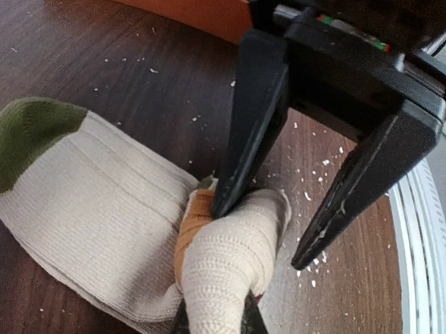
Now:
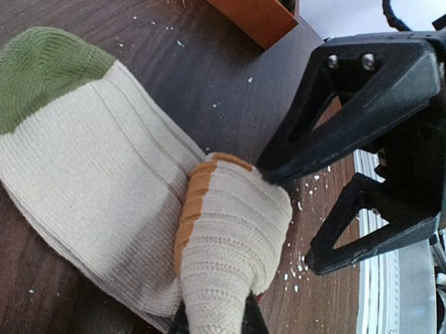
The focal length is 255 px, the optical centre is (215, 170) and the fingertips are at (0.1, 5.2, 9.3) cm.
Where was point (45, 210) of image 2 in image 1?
[44, 245]
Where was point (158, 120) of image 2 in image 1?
[134, 152]
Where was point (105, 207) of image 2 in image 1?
[94, 237]
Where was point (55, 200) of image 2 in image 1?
[51, 236]
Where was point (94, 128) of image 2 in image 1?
[74, 173]
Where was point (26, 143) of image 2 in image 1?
[22, 196]
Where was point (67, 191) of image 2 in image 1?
[60, 228]
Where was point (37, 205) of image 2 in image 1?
[37, 242]
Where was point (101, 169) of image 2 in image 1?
[86, 205]
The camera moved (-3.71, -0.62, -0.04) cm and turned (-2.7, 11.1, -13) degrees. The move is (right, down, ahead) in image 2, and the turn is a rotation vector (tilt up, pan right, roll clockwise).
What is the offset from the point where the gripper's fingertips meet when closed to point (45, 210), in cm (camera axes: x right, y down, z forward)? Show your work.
Match in image 1: (44, 245)
Lens distortion: too large to triangulate
Depth ~ 7.6 cm
Right of the camera ~ -6.0 cm
Down from the camera ~ 1.4 cm
From the fingertips = (right, down, depth) - fingertips = (-6.0, 1.4, 7.6) - (0.1, 5.2, 9.3) = (-6.1, -3.8, -1.7) cm
Between the fingers? no
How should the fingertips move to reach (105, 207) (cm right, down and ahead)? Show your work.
Match in image 1: (94, 237)
Lens distortion: too large to triangulate
Depth ~ 9.0 cm
Right of the camera ~ -4.2 cm
Down from the camera ~ 1.4 cm
From the fingertips = (right, down, depth) - fingertips = (-4.2, 1.4, 9.0) - (0.1, 5.2, 9.3) = (-4.3, -3.8, -0.3) cm
Between the fingers? no
